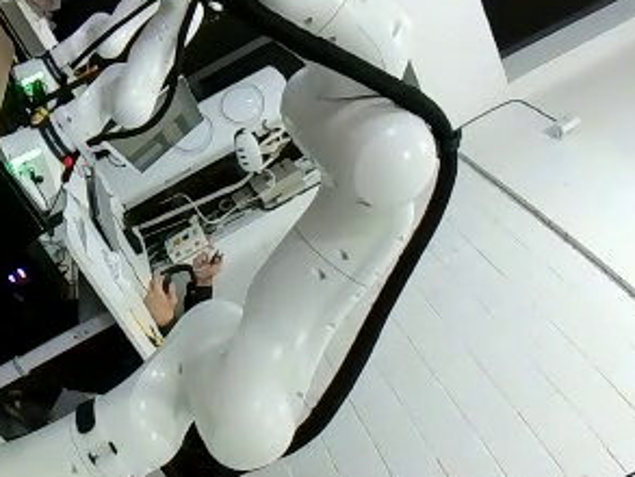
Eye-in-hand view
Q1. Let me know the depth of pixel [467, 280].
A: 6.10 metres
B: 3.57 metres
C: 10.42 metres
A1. B

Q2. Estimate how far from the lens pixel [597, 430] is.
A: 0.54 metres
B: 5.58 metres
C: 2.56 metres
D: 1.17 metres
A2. C

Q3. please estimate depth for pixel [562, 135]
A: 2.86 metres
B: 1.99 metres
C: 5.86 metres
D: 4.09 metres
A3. D

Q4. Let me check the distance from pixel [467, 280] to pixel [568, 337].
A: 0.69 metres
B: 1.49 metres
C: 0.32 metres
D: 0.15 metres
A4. A

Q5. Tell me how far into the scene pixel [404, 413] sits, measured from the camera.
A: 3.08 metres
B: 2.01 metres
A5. A

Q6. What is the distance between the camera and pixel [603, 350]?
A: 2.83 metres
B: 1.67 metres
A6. A

